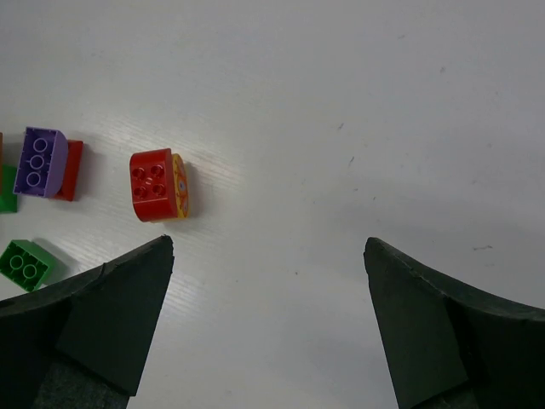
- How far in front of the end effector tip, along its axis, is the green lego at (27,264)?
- 74 mm along the approach axis.
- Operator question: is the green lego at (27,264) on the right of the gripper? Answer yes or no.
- No
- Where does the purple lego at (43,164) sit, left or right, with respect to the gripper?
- left
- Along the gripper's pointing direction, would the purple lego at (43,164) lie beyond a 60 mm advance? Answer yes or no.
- Yes
